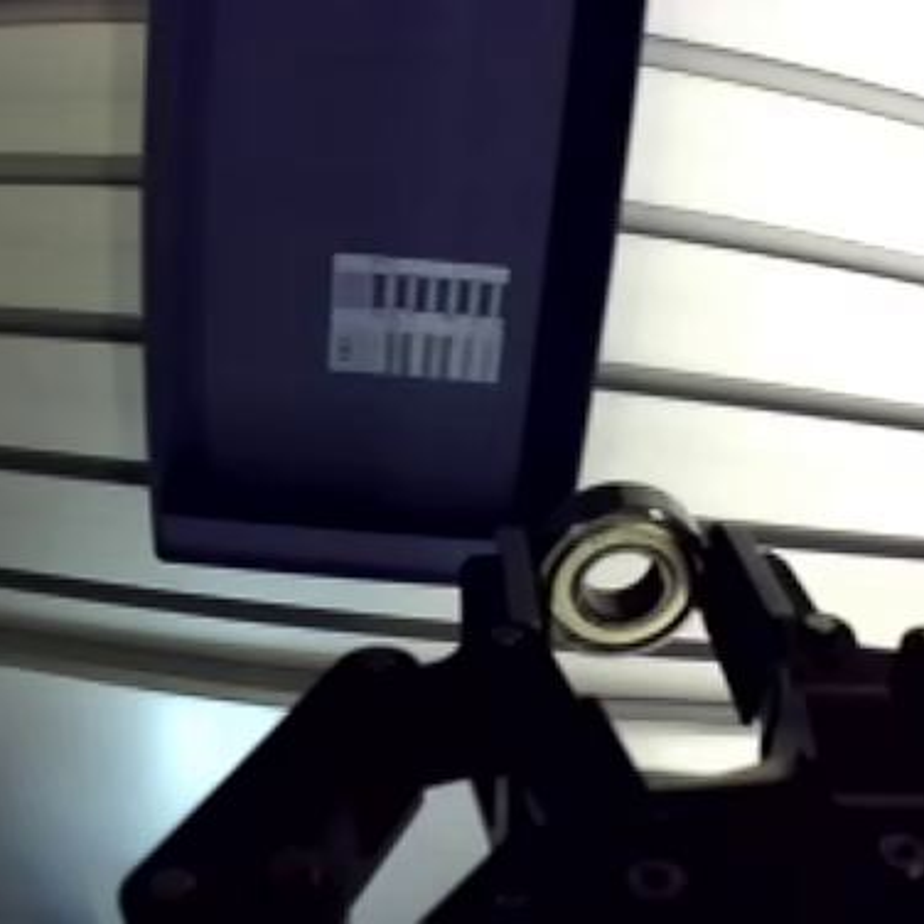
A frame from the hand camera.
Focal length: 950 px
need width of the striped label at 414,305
The width of the striped label at 414,305 is 4.9 cm.
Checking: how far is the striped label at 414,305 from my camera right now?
The camera depth at the striped label at 414,305 is 27.0 cm.
